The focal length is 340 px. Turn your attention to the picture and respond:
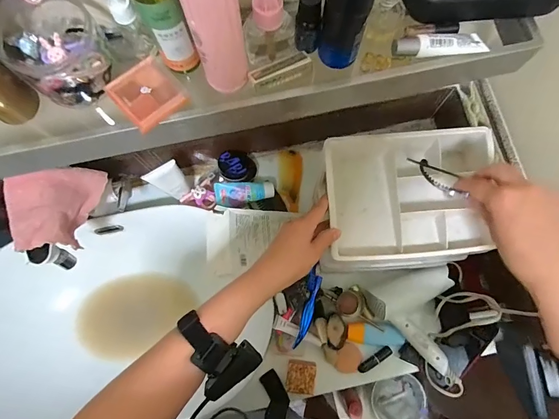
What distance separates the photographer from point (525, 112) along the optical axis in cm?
51.7

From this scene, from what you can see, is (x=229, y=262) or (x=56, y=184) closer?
(x=56, y=184)

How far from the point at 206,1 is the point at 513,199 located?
1.022 ft

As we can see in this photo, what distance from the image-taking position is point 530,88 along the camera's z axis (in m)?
0.502

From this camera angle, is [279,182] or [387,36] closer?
[387,36]

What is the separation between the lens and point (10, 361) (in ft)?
2.116

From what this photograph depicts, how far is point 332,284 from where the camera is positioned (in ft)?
2.190

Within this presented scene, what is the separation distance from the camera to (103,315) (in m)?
0.672

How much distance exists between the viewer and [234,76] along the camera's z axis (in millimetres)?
336

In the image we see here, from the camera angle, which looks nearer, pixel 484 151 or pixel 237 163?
pixel 484 151

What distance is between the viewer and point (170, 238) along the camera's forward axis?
0.743 m

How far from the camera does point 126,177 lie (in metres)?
0.646

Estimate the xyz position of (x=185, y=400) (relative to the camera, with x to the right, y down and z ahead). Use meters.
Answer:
(-0.097, 0.200, 0.346)

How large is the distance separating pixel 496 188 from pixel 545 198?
0.133ft

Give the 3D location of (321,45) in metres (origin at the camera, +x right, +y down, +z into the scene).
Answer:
(0.043, -0.165, 0.348)

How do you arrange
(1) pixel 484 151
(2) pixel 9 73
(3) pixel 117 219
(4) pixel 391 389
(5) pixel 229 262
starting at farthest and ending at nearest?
(4) pixel 391 389
(3) pixel 117 219
(5) pixel 229 262
(1) pixel 484 151
(2) pixel 9 73

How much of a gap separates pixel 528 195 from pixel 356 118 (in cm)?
43.5

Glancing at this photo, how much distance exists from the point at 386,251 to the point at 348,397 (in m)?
0.904

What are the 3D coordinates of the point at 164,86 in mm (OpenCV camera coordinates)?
(-114, -122, 347)

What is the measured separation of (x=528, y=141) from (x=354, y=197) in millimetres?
294

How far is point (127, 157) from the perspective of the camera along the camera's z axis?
2.044ft

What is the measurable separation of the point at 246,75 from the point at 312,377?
1.717ft

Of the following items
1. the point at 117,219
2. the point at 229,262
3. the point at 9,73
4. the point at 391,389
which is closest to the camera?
the point at 9,73
